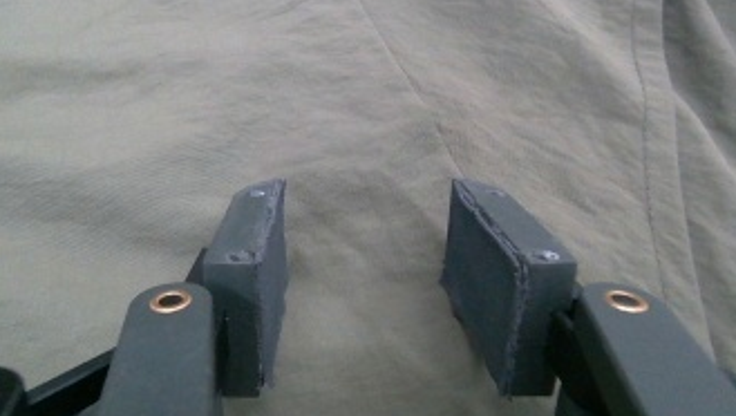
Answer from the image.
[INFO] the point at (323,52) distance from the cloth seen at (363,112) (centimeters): 3
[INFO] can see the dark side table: N
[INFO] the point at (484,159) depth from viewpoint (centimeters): 16
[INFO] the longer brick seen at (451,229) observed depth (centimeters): not in this picture
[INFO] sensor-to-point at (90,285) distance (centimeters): 13
